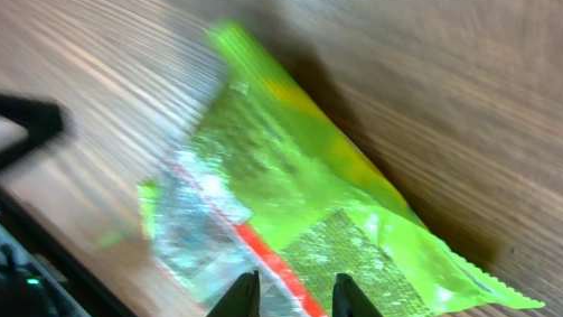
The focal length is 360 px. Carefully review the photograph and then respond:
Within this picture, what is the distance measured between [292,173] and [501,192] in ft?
0.247

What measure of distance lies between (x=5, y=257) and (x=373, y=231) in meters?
0.398

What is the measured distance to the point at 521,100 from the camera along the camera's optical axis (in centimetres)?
11.3

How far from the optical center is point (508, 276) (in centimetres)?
13.3

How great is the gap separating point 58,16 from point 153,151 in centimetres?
10.8

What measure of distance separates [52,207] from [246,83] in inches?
11.59

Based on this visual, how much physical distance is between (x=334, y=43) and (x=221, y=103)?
0.052m

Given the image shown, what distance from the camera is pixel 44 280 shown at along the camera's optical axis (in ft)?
1.092

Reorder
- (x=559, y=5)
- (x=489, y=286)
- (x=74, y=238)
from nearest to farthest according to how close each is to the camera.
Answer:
(x=559, y=5), (x=489, y=286), (x=74, y=238)

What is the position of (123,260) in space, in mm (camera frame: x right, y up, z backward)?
(-129, -83, -301)

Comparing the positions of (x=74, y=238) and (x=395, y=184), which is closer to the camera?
(x=395, y=184)

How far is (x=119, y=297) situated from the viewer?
1.083 ft

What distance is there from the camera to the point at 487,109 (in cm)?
11.9

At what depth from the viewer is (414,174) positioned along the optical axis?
0.140 meters

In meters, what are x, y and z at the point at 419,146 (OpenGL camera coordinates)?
(0.052, 0.005, -0.135)

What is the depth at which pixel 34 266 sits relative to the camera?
34.1 centimetres

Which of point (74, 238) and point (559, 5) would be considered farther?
point (74, 238)

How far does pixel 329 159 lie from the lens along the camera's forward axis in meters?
0.133

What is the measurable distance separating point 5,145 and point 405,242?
0.489 ft

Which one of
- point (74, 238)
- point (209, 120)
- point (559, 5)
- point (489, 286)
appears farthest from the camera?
point (74, 238)

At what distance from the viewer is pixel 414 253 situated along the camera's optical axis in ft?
0.429

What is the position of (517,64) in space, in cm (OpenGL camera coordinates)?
(7.4, 3.0, -11.0)

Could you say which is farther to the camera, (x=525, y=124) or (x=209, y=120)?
(x=209, y=120)
